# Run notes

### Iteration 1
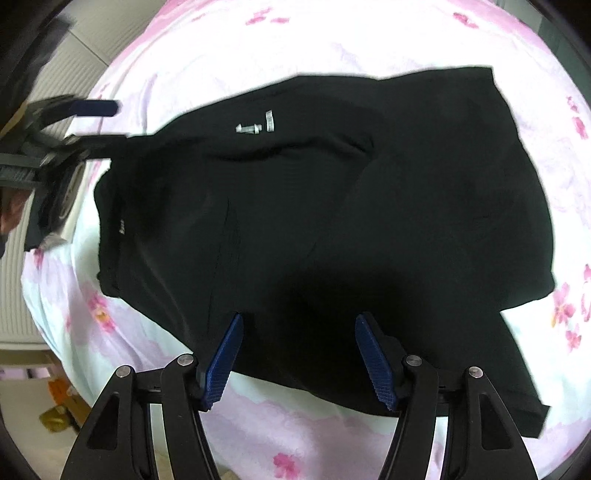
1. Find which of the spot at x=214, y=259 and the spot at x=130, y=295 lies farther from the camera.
spot at x=130, y=295
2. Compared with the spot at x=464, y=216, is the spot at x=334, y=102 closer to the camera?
No.

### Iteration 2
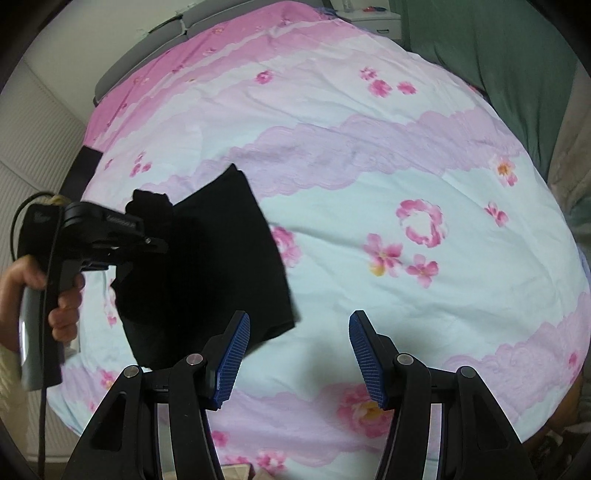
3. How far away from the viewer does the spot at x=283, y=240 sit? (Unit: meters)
0.310
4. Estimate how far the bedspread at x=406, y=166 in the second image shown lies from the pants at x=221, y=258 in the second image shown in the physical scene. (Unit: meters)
0.290

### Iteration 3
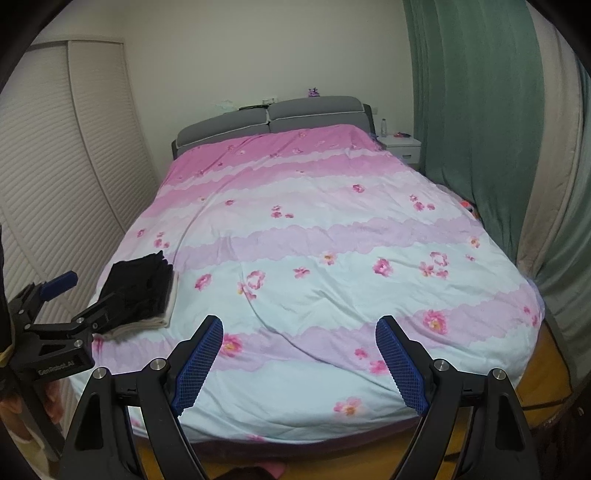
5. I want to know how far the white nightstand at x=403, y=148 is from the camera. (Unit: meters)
1.904
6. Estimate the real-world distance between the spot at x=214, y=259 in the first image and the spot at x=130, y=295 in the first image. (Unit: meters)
0.127
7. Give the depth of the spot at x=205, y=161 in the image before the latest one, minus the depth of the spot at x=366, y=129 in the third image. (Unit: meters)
-1.409
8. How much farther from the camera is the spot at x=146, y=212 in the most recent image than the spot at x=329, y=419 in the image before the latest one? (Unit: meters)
0.941
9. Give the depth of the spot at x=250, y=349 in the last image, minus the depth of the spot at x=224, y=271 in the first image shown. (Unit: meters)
0.367
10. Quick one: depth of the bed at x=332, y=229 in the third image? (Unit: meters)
0.800
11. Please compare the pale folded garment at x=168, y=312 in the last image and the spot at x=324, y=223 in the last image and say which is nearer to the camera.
pale folded garment at x=168, y=312 in the last image
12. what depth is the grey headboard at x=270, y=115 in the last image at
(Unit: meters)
1.793
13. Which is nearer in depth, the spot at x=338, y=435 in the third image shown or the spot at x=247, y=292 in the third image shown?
spot at x=338, y=435 in the third image shown
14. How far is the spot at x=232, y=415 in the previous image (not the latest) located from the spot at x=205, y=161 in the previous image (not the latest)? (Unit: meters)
0.423
